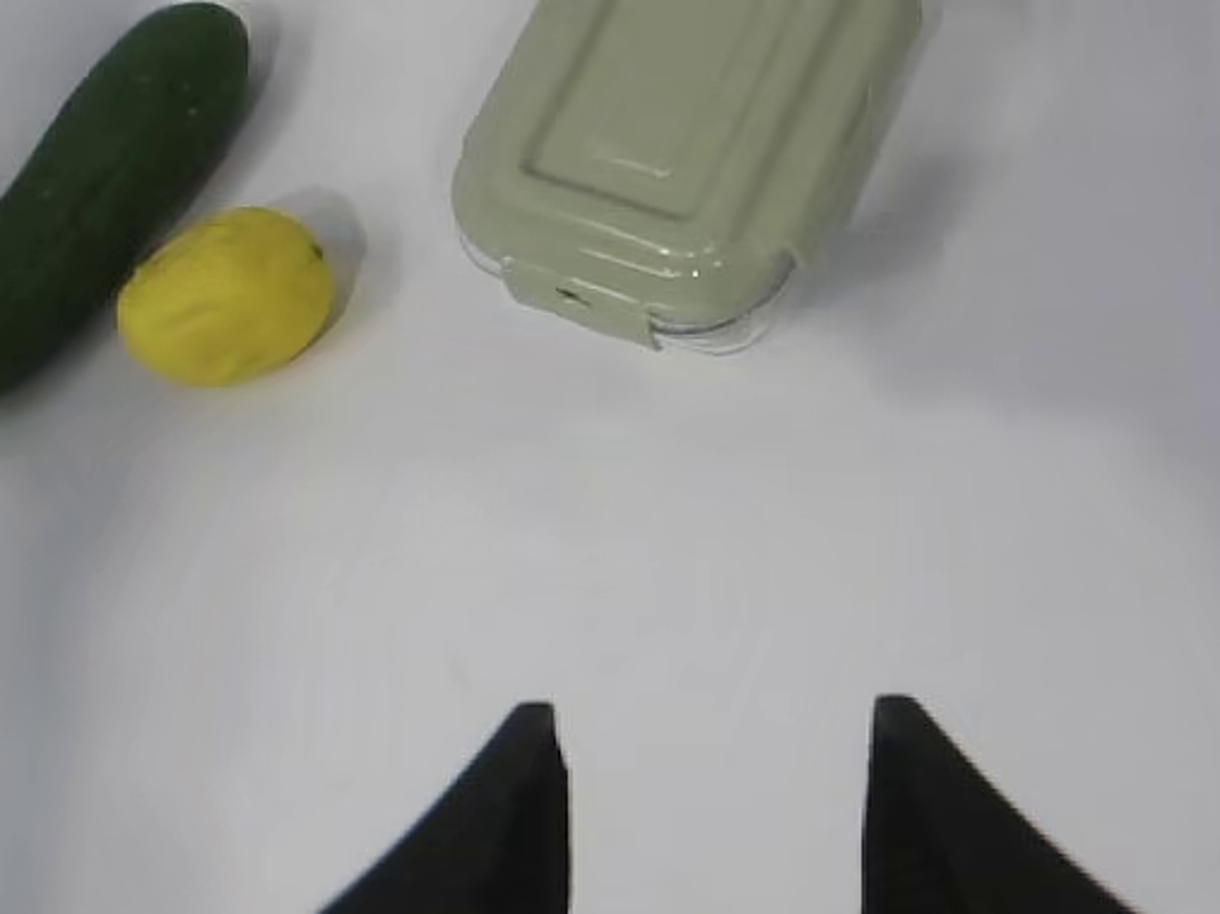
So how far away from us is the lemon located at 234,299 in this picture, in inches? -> The depth is 14.2 inches.
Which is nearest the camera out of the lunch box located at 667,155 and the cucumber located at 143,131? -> The lunch box is the nearer one.
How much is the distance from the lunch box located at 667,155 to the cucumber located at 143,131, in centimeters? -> 19.4 centimeters or so.
